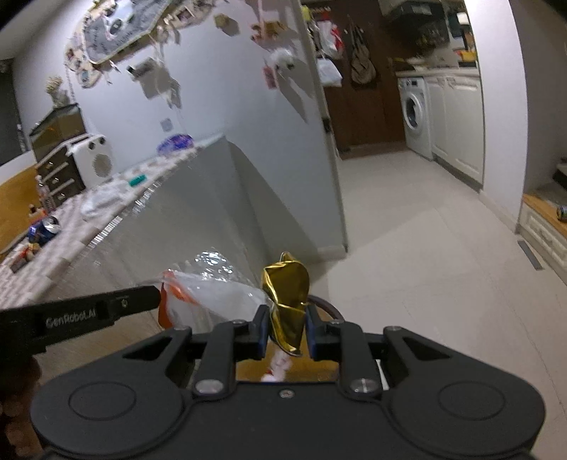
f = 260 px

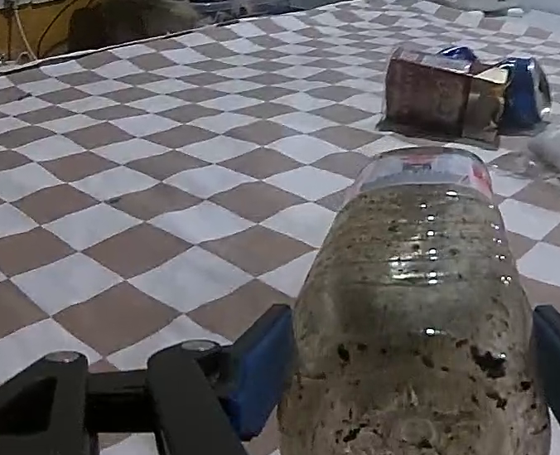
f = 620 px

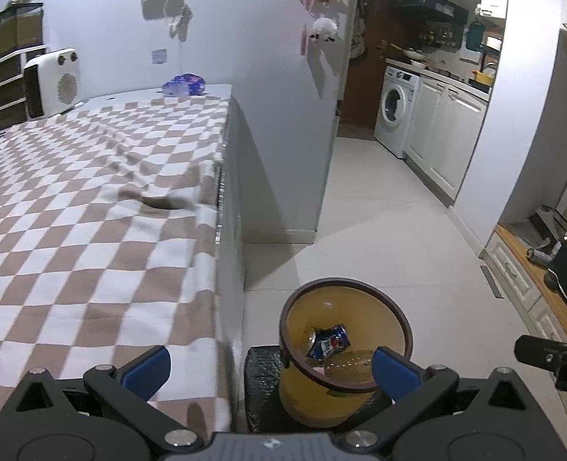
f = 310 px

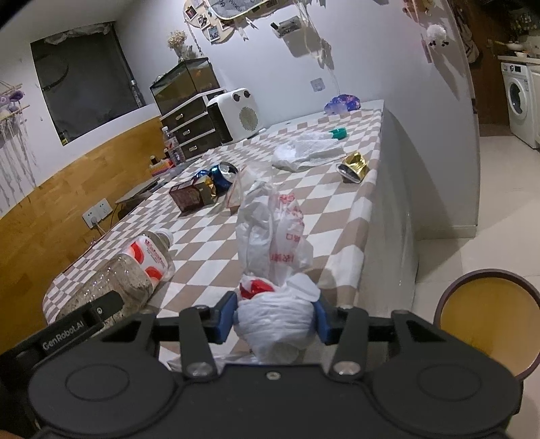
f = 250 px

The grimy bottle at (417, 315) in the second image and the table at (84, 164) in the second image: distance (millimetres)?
Roughly 330 millimeters.
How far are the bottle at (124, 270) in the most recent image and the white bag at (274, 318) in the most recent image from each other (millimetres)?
Roughly 207 millimeters.
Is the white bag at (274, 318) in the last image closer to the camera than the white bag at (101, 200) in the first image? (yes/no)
Yes.
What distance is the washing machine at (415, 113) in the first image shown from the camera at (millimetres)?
Roughly 2238 millimeters.
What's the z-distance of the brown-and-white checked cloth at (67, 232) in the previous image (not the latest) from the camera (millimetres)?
Roughly 284 millimeters.
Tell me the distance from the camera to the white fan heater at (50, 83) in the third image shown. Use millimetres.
Roughly 675 millimeters.
